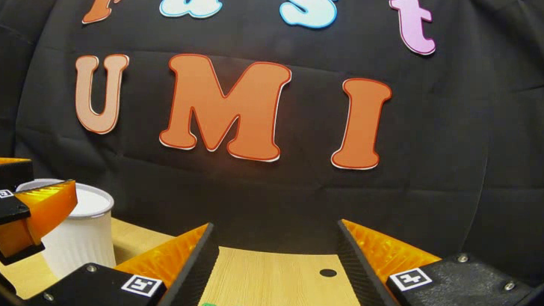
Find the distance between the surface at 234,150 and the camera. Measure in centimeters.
Roughly 69.9 cm.
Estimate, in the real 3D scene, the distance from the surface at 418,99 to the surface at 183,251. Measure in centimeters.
Straight line: 82.4 cm.
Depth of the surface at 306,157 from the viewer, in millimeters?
About 706 mm.
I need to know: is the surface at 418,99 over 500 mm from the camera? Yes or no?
Yes
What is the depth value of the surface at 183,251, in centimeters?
About 11.0 cm from the camera.
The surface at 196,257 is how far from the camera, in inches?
About 4.1 in from the camera.
